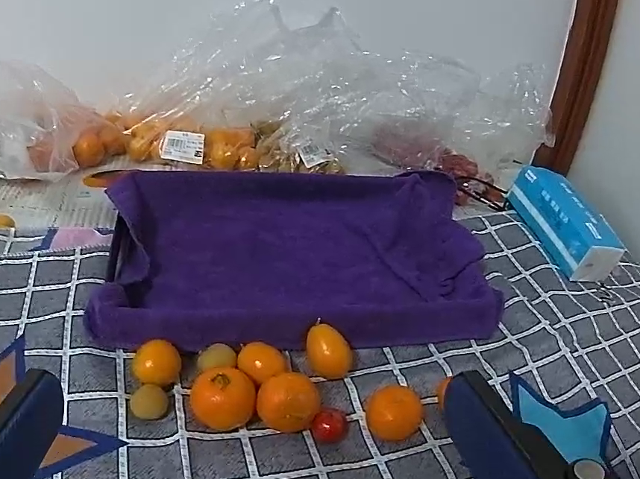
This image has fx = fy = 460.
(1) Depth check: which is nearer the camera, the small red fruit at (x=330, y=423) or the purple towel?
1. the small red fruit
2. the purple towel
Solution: 1
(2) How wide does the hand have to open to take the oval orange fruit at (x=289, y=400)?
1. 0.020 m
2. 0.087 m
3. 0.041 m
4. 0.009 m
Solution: 3
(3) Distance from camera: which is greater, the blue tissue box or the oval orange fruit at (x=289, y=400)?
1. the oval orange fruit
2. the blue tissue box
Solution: 2
